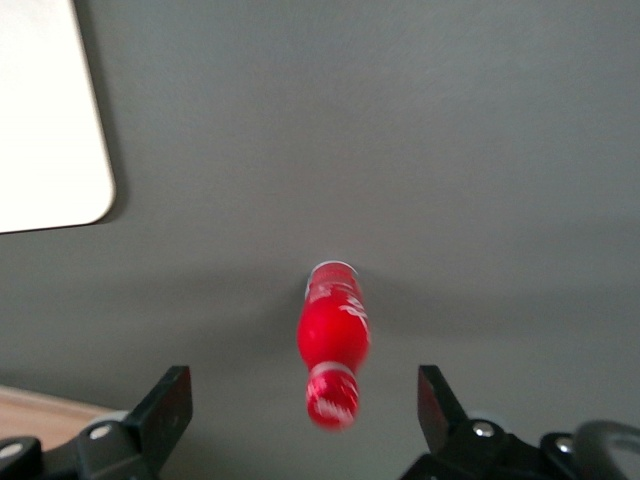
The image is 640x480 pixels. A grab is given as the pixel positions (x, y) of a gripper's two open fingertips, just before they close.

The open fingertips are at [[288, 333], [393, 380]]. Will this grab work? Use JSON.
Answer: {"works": true}

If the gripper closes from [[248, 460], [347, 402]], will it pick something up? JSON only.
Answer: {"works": false, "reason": "finger_hits_object"}

